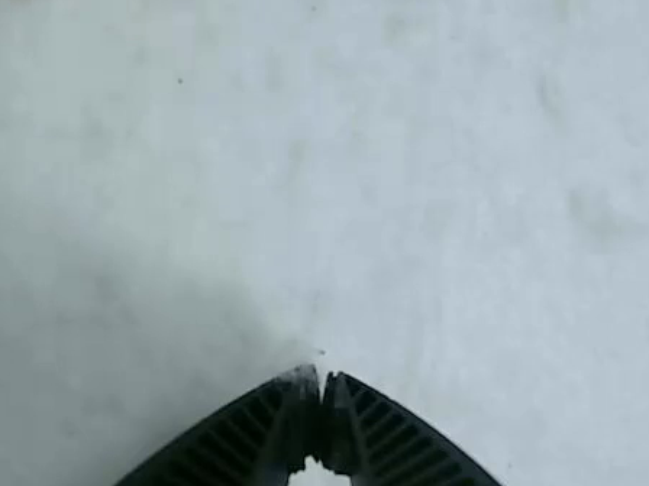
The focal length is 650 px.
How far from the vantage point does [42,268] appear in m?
0.135

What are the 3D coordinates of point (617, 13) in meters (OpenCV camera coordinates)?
(0.078, -0.061, 0.173)

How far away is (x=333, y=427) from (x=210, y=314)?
0.139ft

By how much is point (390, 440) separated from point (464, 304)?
0.064m

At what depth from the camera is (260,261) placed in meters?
0.147

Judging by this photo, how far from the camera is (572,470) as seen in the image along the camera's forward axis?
169mm

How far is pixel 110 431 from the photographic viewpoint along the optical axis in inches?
5.37

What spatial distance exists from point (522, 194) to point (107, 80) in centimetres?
10.2

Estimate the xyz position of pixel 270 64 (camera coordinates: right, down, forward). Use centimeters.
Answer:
(-1.2, -4.0, 15.0)

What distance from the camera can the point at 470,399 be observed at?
0.526ft

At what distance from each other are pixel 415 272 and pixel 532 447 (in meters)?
0.057

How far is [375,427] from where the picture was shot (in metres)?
0.108

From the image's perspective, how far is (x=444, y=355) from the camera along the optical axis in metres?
0.159

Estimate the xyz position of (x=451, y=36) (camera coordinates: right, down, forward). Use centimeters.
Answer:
(3.1, -5.1, 16.3)

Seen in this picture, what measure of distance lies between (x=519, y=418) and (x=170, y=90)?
116mm

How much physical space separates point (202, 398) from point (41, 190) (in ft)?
0.177

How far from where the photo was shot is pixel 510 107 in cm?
16.7

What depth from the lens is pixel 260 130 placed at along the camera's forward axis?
0.149 m
